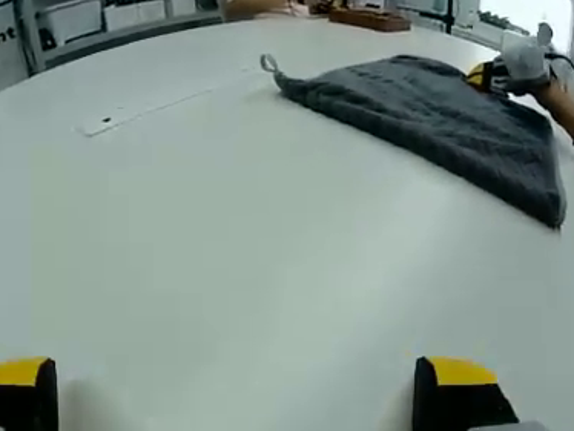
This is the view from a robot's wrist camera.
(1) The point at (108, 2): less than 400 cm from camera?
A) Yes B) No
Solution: A
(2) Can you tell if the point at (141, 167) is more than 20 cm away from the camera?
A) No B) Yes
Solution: B
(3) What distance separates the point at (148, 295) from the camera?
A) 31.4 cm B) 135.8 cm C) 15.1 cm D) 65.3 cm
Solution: C
